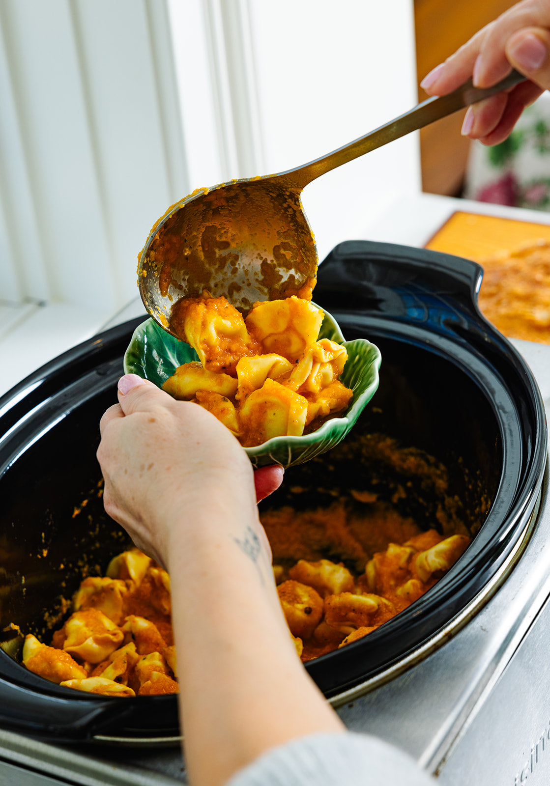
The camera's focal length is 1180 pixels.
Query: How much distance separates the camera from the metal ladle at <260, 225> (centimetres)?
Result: It's roughly 63.1 cm from the lens.
